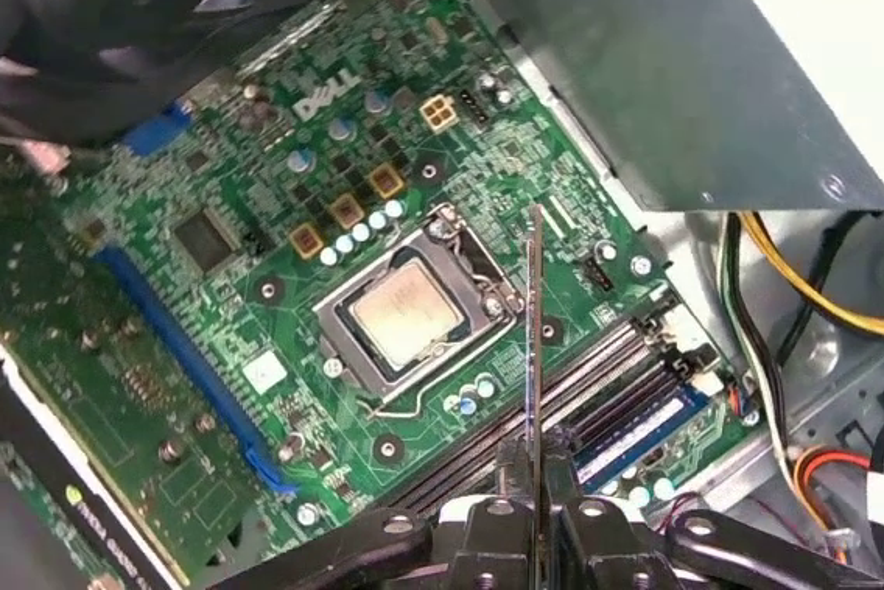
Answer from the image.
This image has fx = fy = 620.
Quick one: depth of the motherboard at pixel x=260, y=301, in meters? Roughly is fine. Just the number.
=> 0.23
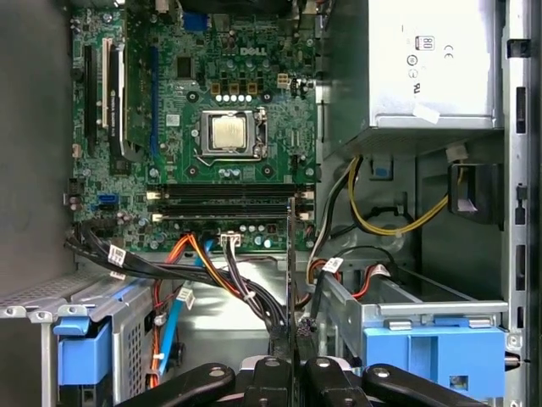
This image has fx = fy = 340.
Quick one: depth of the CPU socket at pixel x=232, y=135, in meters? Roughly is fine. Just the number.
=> 0.33
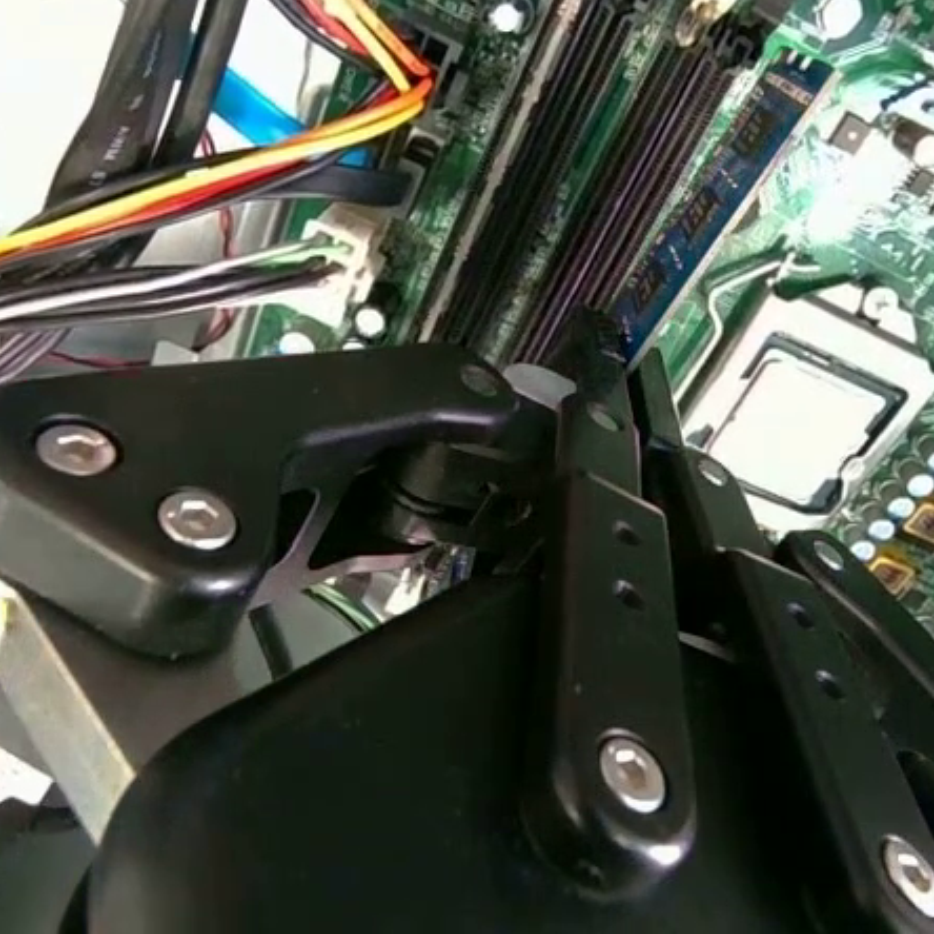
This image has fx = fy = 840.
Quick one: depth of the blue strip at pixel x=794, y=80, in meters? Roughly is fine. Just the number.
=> 0.14
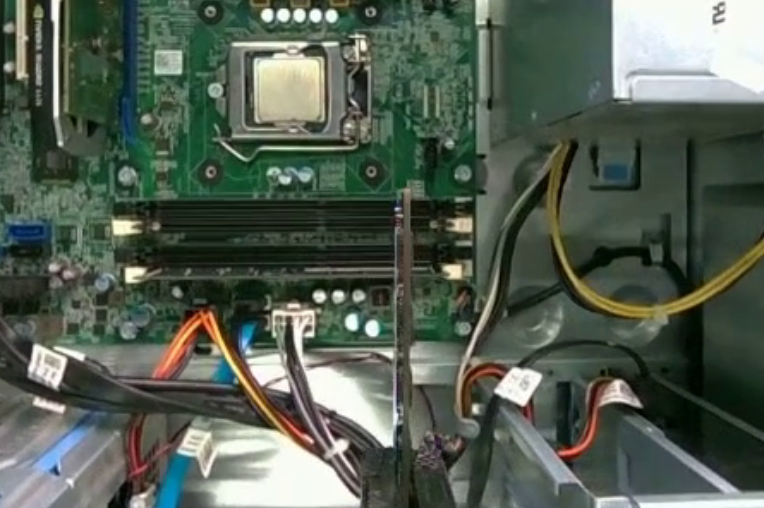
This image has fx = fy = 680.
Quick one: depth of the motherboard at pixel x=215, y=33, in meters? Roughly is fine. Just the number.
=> 0.32
